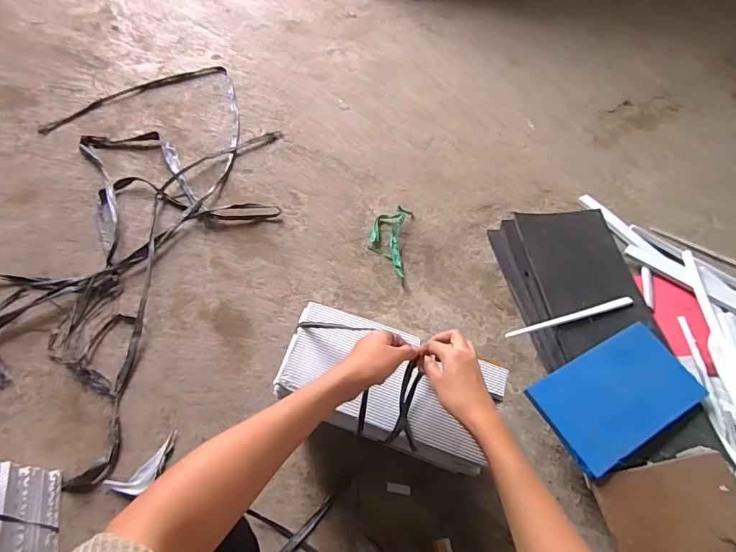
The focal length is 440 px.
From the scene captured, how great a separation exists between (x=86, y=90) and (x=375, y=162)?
0.787m

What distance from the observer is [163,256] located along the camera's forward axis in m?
0.845

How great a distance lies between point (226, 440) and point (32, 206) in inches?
33.58

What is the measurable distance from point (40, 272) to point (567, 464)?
0.999 metres

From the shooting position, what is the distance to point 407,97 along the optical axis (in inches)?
48.36

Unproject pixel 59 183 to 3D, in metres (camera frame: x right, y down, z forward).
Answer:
(-0.667, -0.200, 0.910)

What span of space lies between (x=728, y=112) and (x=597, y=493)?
50.00 inches

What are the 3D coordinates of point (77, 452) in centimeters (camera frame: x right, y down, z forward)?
(-44.7, 27.2, 64.9)

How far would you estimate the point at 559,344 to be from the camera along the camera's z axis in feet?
2.640

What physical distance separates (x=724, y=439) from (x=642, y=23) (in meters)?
1.341

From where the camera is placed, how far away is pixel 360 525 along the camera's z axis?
0.650 meters

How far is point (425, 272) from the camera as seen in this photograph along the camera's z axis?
90.6cm

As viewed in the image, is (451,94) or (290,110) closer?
(290,110)

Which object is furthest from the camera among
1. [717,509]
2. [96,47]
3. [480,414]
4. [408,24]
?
[408,24]

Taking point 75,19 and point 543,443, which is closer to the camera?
point 543,443

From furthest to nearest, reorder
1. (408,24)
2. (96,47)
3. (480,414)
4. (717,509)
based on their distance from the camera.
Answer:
(408,24) → (96,47) → (717,509) → (480,414)

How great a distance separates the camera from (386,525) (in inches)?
25.95

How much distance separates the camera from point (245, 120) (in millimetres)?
1097

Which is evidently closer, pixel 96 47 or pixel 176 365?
pixel 176 365

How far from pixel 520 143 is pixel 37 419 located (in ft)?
3.869

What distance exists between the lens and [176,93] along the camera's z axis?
112.7cm

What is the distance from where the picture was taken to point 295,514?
64.3 centimetres

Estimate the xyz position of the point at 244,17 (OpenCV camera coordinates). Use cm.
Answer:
(-39.5, -81.7, 137.0)
